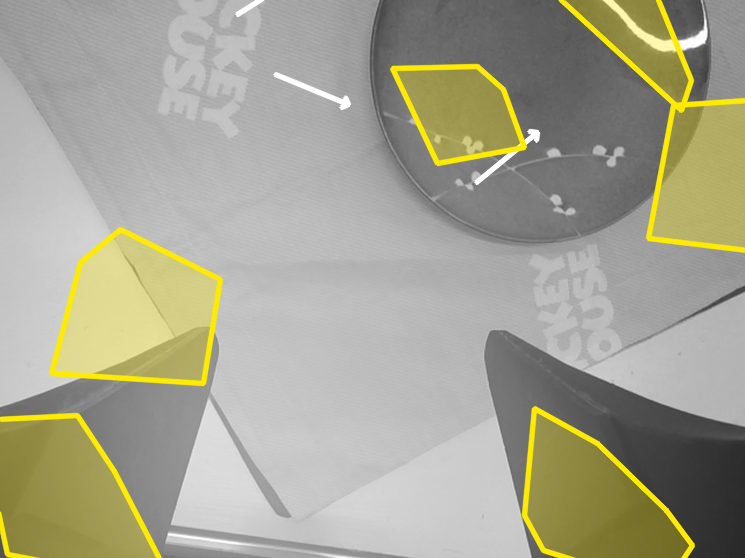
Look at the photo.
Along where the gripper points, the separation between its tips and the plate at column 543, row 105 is 0.20m.
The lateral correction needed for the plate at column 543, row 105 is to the right.
